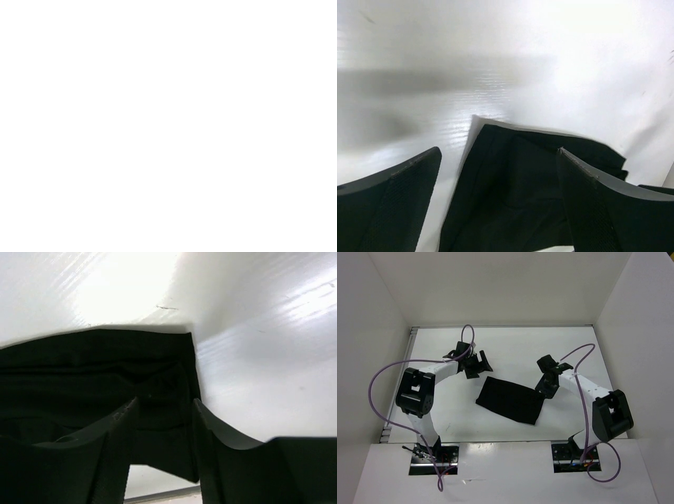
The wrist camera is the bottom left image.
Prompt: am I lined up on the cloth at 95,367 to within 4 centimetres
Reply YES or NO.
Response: NO

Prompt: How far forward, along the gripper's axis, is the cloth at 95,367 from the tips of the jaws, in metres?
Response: 0.052 metres.

